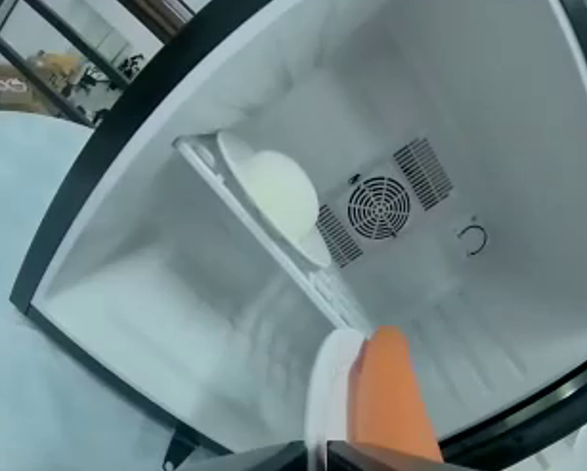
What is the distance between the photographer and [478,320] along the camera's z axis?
315 mm

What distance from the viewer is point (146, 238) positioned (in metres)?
0.34

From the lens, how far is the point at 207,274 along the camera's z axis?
0.40 m

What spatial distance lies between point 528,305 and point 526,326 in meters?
0.03

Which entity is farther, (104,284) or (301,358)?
(301,358)

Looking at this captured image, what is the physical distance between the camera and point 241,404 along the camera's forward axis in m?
0.30

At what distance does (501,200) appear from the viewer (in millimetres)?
319

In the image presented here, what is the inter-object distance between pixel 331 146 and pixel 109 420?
1.242 ft

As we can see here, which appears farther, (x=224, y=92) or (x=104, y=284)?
(x=104, y=284)

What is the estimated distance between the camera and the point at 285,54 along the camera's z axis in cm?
19.7

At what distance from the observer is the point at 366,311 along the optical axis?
1.385ft

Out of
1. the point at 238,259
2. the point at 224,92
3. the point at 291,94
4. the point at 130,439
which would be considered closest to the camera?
the point at 224,92

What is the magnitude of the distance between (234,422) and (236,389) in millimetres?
43

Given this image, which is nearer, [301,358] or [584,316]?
[584,316]

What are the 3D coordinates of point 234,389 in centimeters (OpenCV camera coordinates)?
(-7.4, 17.9, 30.7)

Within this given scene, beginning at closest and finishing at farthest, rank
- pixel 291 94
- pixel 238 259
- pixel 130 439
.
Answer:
pixel 130 439
pixel 291 94
pixel 238 259

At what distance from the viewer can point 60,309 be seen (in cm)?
20.7

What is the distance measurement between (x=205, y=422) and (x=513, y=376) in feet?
1.07

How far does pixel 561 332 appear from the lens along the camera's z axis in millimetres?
222

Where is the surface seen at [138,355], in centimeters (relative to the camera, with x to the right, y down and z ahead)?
(-15.0, 10.7, 24.2)

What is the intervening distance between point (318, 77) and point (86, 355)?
14.31 inches

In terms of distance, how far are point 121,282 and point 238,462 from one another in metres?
0.26

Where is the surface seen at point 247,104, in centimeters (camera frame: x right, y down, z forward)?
(-3.9, -11.3, 24.8)
